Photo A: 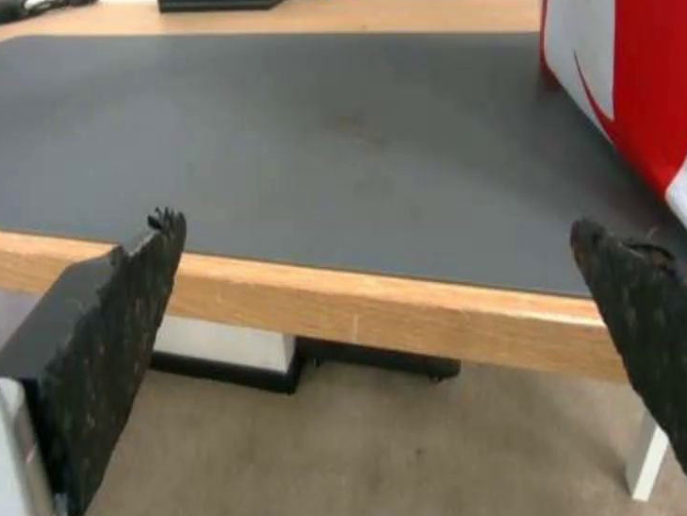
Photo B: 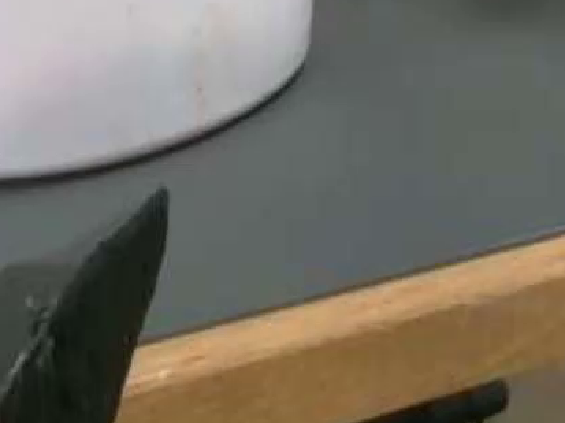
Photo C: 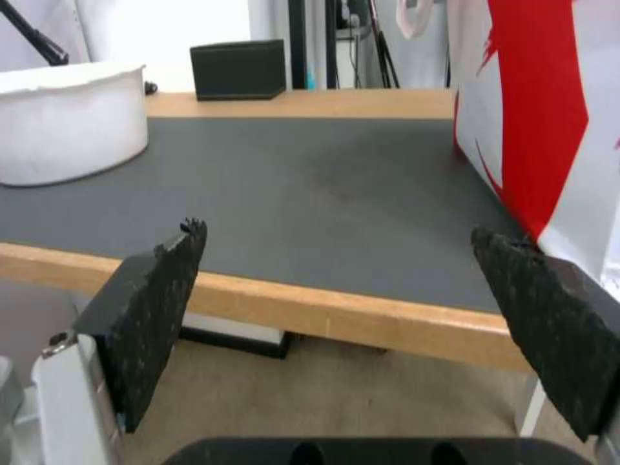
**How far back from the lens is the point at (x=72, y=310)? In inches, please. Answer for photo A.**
3.3

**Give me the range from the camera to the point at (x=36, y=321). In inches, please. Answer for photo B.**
3.7

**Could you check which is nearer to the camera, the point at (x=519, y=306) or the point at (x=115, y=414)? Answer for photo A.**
point at (x=115, y=414)

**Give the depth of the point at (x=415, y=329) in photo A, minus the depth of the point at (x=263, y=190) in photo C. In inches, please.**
-5.4

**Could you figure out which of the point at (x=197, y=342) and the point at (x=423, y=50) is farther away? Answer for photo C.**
point at (x=423, y=50)

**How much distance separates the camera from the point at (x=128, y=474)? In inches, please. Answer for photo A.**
43.9

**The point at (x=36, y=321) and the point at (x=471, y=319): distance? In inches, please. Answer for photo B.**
5.0

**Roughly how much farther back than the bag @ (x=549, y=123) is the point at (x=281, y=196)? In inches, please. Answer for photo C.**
6.8

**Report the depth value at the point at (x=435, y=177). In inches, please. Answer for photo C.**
14.6

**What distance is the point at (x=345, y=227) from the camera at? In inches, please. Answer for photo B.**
8.5

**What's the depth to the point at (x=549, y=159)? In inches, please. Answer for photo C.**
7.6

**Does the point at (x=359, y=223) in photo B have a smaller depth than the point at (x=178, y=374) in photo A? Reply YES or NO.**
YES

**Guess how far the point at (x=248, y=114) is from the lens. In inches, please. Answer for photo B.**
11.4

